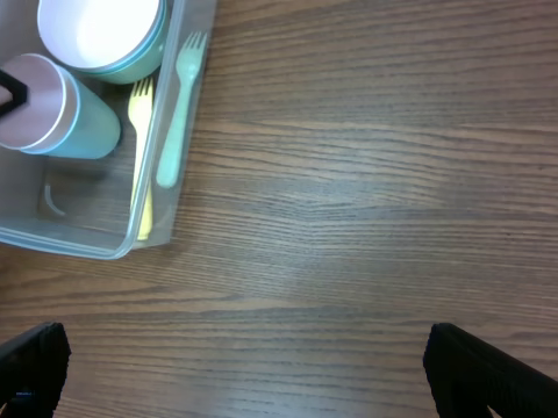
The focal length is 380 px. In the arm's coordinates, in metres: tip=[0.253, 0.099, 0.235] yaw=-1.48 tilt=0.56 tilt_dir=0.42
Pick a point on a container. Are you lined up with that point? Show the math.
Container: at (51, 207)
Where the gripper would land: (296, 273)
Error right in the picture ≈ -0.255 m
Error up in the picture ≈ 0.061 m
Picture right, in the arm's axes = (cos(yaw), sin(yaw)) = (cos(-1.48), sin(-1.48)) = (0.091, -0.996)
Picture up, in the arm's axes = (-sin(yaw), cos(yaw)) = (0.996, 0.091)
Move = error right × picture right + error up × picture up = -0.255 × (0.091, -0.996) + 0.061 × (0.996, 0.091) = (0.038, 0.260) m
Target = tip + move = (0.253, 0.099) + (0.038, 0.260) = (0.291, 0.359) m
Length of the move = √(0.038² + 0.260²) = 0.263 m
Lined up (within 0.02 m)? 0.263 ≥ 0.02, so no
